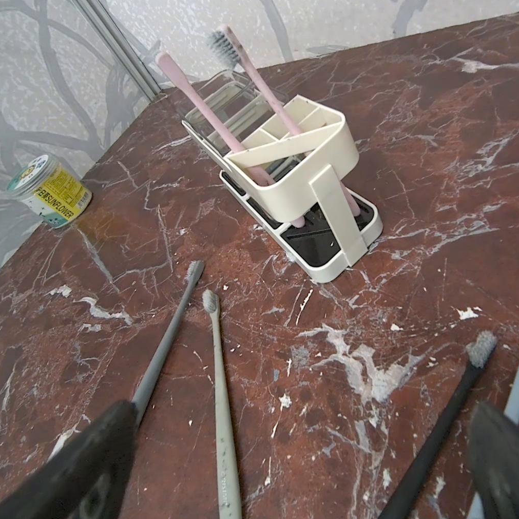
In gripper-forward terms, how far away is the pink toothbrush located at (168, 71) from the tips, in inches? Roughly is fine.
7 in

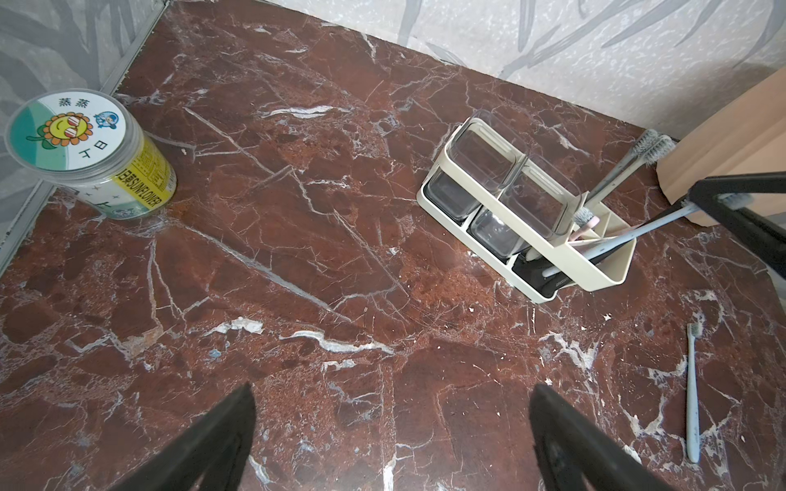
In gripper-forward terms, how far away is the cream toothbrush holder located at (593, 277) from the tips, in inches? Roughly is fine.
7 in

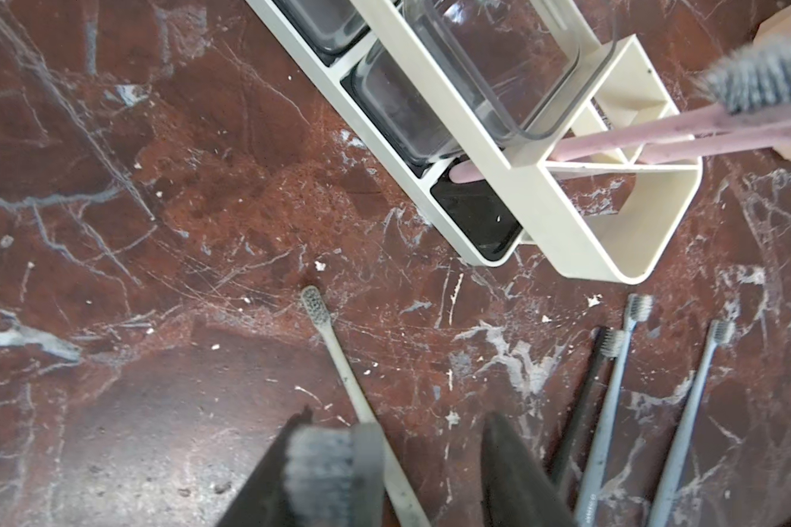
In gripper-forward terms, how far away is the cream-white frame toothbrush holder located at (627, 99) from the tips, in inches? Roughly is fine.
5 in

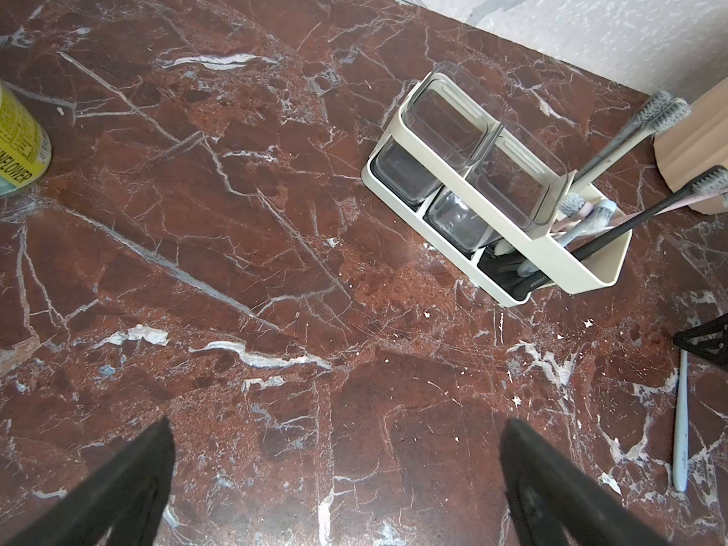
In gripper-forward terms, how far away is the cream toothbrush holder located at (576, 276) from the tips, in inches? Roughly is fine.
7 in

